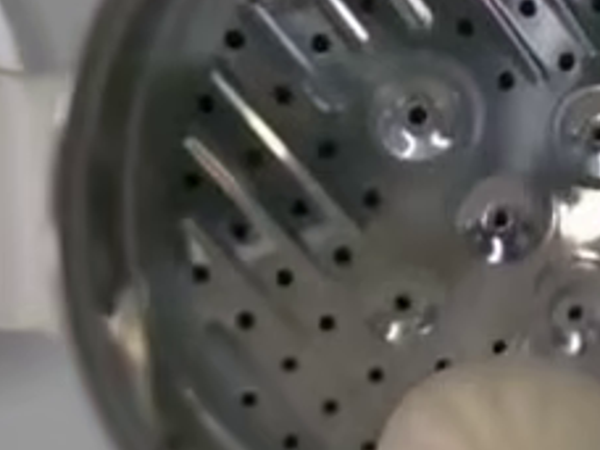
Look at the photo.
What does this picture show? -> A blurry close-up from above of a round, shiny metal piece with many small holes and raised ridges, with a pale rounded object at the bottom edge.
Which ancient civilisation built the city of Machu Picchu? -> The Inca
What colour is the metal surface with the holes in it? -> Silver-grey
Depth to pixel (351, 285), please. [metres] -> Roughly 0.347 m
Is the separation between pixel (482, 343) and the camera under 0.8 m? (Y/N) -> Y
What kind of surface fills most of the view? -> A perforated metal surface
